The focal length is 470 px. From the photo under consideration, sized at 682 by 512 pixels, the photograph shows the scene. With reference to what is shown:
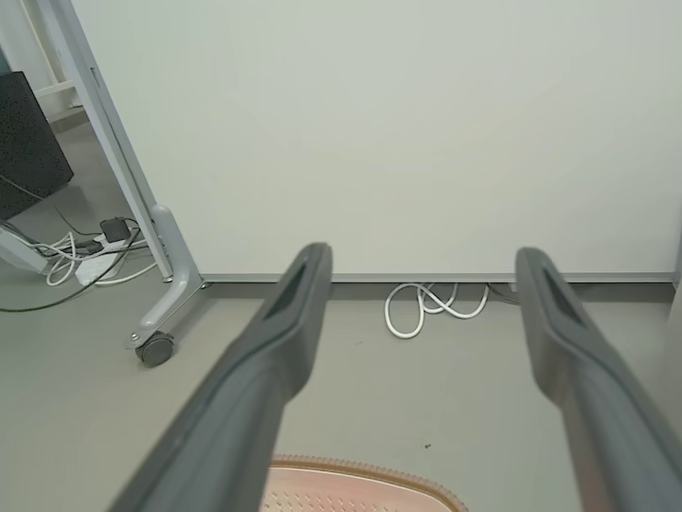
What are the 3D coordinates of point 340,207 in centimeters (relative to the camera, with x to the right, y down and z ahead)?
(-0.1, -8.7, 84.0)

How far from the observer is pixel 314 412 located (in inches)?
29.72

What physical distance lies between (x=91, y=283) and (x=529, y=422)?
3.681 ft

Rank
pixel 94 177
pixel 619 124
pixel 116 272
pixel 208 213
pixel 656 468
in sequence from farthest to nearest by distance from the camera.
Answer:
pixel 94 177
pixel 116 272
pixel 208 213
pixel 619 124
pixel 656 468

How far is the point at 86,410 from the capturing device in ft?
2.94

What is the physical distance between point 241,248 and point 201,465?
929 millimetres

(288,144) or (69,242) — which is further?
(69,242)

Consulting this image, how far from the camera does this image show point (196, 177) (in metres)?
0.91

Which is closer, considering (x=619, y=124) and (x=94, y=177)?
(x=619, y=124)

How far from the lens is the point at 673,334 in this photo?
443mm

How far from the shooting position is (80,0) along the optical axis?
785 mm

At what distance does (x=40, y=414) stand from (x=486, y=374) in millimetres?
780

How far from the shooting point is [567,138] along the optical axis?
634 millimetres

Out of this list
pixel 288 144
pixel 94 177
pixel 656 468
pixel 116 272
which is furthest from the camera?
pixel 94 177

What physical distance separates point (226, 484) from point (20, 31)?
9.208 feet

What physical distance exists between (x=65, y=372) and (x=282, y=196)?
1.819 ft

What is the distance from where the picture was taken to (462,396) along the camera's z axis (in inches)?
27.59

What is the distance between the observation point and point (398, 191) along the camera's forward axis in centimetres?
78.2

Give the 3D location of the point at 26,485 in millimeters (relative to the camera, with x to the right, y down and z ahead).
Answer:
(-468, 345, 780)

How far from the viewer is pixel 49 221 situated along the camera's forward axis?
1.85 m

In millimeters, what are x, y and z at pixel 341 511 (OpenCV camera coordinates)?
(1, 274, 513)

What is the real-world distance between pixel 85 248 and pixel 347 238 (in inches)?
35.48
